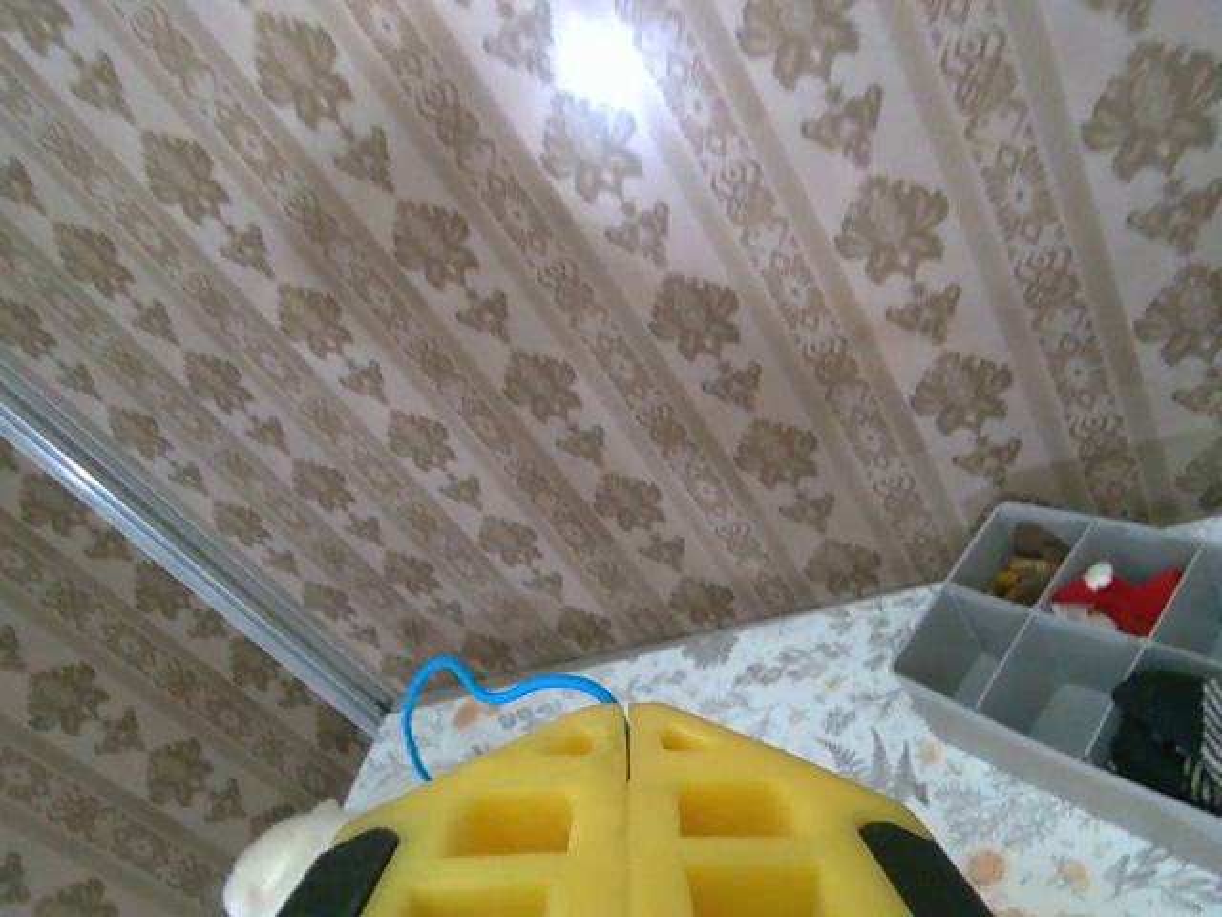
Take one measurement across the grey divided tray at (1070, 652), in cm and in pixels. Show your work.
Real size ~ 17.3 cm
Edge pixels: (1047, 790), (1174, 529)
Apparent size = sqrt((1174 - 1047)**2 + (790 - 529)**2) = 290 px
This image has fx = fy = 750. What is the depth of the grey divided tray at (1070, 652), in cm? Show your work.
Distance = focal length * real size / apparent size = 750 * 17.3 / 290 = 44.7 cm
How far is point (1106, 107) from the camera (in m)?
0.397
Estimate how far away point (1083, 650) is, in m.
0.440
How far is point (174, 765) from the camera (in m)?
0.765
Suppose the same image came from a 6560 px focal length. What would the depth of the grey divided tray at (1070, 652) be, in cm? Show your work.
Distance = focal length * real size / apparent size = 6560 * 17.3 / 290 = 391.3 cm
